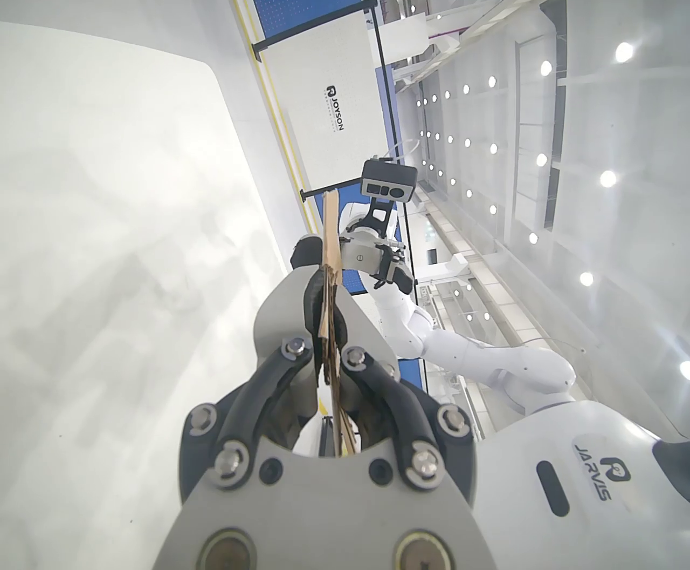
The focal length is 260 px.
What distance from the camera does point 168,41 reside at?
1.233m

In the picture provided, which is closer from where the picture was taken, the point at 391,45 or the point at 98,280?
the point at 98,280

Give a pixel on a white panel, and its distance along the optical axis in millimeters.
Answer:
(324,108), 2574 millimeters

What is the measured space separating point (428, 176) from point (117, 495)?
798.4 centimetres

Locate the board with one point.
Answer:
(331,238)

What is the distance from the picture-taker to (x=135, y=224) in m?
0.286

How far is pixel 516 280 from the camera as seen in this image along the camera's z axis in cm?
519.9

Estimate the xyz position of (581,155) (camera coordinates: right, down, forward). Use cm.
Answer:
(357.9, -190.8, 337.6)

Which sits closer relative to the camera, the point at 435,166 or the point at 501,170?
the point at 501,170

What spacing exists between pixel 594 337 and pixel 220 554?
5563 millimetres

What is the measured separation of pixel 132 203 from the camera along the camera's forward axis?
28.4 cm

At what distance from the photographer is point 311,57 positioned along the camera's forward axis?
235.9 centimetres

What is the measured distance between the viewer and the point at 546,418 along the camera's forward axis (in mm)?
389

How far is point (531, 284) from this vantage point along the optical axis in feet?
15.832

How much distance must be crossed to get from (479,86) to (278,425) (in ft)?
22.829

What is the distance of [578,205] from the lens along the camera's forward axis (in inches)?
143.41

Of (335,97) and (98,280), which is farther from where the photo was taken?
(335,97)

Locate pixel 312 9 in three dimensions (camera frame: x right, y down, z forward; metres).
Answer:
(-0.151, -2.517, 2.154)

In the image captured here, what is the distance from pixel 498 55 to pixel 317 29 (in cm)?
410.3
